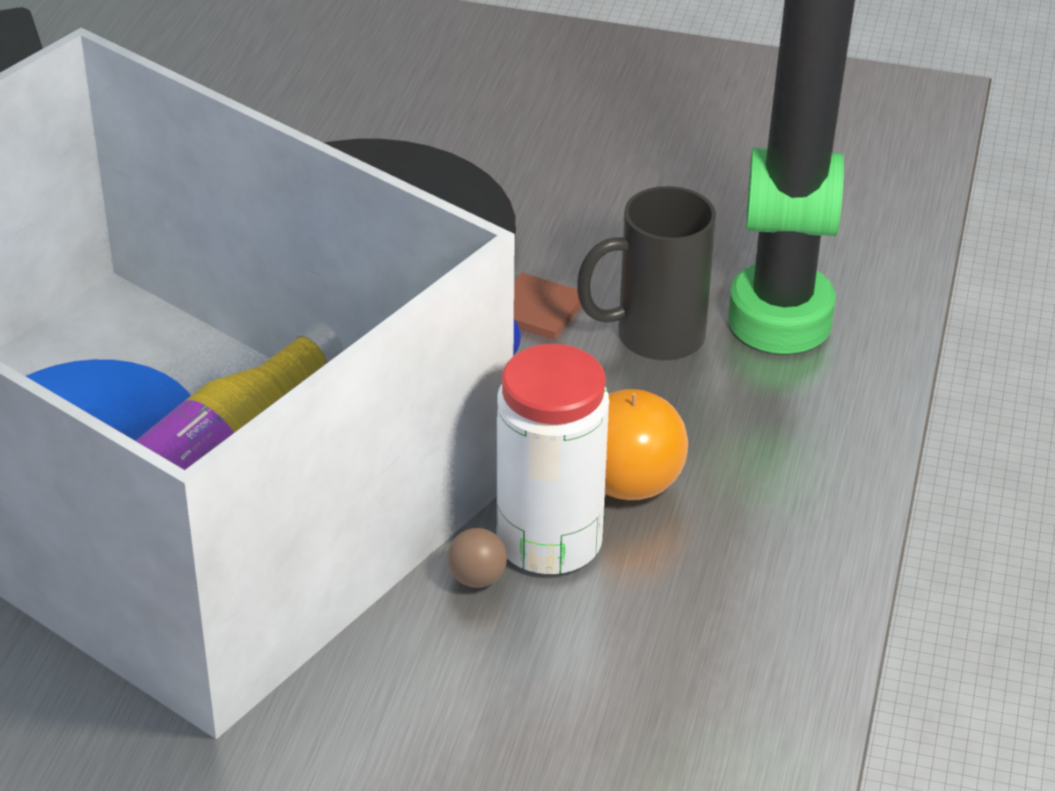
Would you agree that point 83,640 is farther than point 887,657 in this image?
No

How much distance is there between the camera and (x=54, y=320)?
170.0cm

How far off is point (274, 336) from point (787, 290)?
38.4cm

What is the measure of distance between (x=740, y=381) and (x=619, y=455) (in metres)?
0.182

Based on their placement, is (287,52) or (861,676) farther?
(287,52)

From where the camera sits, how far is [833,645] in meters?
1.458

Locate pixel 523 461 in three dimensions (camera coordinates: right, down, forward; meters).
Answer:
(-0.003, 0.043, 1.436)

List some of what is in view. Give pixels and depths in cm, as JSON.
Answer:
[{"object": "ball", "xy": [476, 557], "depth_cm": 146.7}, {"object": "mug", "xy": [658, 272], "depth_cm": 162.3}]

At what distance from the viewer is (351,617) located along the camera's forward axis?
1.465m

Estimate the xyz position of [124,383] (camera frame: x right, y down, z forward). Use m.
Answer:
(-0.295, -0.009, 1.623)

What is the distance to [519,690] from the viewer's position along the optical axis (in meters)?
1.425

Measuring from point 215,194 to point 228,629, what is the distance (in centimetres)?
38.5

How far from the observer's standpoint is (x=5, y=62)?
1.957 meters

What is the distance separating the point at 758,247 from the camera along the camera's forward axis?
1658mm

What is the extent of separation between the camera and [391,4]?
81.18 inches

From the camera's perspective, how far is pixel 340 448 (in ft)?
4.482

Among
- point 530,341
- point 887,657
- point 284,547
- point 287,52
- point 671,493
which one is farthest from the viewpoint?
point 887,657

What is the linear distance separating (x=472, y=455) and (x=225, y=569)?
0.245 metres
